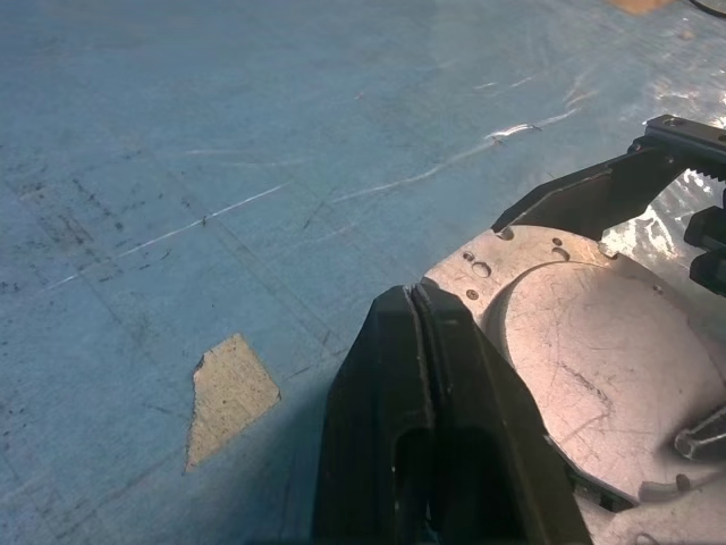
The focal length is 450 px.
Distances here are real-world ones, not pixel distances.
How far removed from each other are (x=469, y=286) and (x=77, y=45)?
20.8 cm

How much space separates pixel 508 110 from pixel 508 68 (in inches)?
2.31

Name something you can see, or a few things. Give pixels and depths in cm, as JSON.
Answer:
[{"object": "motor housing", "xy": [613, 363], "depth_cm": 10.1}]

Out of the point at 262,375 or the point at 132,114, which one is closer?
the point at 262,375

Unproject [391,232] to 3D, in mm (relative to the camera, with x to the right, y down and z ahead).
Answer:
(11, -16, 171)

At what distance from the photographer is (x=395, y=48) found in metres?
0.273

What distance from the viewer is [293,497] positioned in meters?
0.104

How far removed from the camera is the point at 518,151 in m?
0.230

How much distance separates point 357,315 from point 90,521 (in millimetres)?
85

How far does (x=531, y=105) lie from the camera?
10.54 inches

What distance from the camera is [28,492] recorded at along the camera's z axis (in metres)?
0.093

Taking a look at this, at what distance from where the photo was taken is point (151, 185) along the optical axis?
15.7 centimetres

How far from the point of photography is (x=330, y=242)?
0.159m

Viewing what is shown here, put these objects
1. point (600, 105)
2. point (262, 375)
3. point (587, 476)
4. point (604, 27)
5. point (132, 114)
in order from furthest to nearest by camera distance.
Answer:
point (604, 27) > point (600, 105) > point (132, 114) > point (262, 375) > point (587, 476)

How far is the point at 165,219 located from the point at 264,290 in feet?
0.142

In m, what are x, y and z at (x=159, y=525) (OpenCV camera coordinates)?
(-0.044, 0.054, 0.095)

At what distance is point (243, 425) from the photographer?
0.112 metres

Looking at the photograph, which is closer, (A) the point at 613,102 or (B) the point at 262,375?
(B) the point at 262,375
